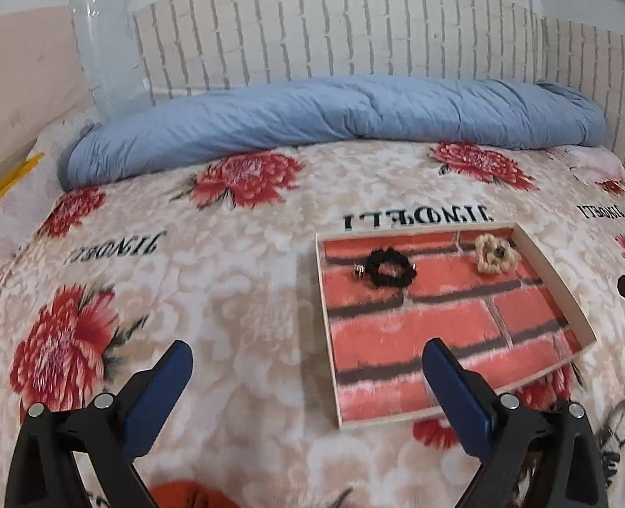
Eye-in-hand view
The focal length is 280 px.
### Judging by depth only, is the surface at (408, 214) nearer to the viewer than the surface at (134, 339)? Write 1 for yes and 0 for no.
0

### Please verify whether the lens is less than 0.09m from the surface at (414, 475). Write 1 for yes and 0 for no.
0

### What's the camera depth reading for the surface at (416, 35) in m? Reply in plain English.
Its depth is about 0.804m.

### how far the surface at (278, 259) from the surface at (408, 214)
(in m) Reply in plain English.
Around 0.224m.

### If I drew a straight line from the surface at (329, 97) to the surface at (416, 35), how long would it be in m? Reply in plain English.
Best guess: 0.614m.

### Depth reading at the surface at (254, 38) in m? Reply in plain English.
Estimated at 0.805m.

